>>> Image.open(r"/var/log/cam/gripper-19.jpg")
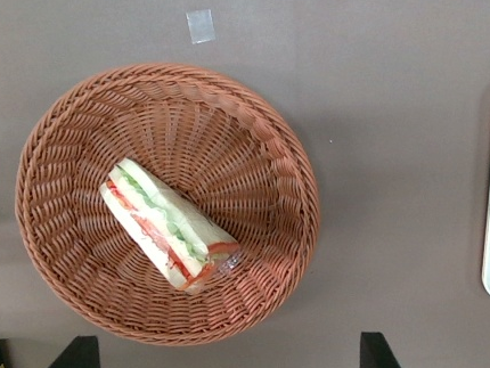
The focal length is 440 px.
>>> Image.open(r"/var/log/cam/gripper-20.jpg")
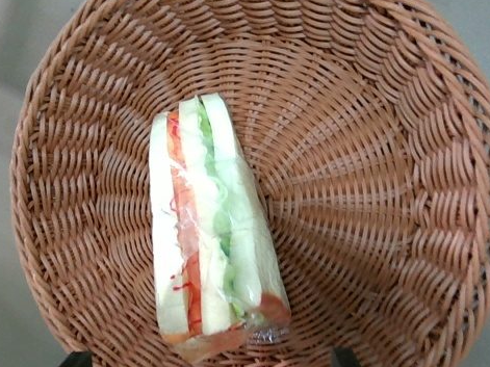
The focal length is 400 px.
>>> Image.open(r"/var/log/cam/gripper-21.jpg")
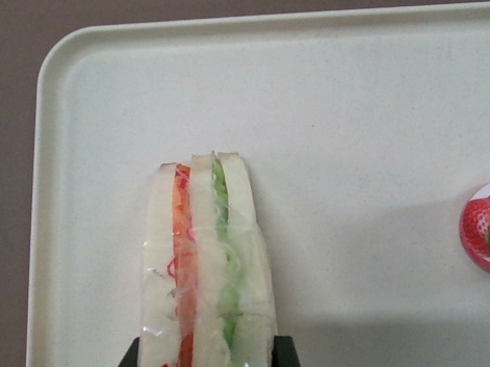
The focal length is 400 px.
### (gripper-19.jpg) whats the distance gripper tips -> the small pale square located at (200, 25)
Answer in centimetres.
34.8

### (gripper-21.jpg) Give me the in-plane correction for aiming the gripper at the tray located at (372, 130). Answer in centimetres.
right: 8.4; up: 8.4

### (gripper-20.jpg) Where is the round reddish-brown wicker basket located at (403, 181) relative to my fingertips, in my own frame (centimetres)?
right: 11.2; up: 5.4; forward: 9.2

